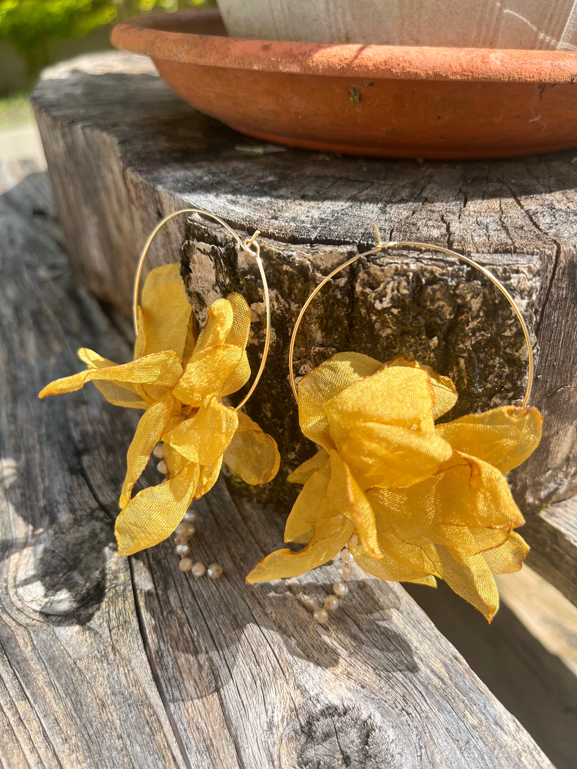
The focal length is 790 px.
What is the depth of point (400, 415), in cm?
17.9
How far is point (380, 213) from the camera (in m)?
0.211
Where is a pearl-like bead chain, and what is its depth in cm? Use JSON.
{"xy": [336, 588], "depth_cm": 21.3}
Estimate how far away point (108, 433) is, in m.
0.285
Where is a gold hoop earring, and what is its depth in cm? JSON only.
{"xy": [404, 474], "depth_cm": 18.0}
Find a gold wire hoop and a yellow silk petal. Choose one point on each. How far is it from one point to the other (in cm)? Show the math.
Gold wire hoop: pixel (429, 248), depth ≈ 19.2 cm
Yellow silk petal: pixel (448, 501), depth ≈ 18.7 cm
Offset in the image plane ≈ 6.1 cm
Depth offset = 19.2 - 18.7 = 0.5 cm
Straight-line distance = √(offset in the image plane² + depth offset²) = √(6.1² + 0.5²) = 6.1 cm
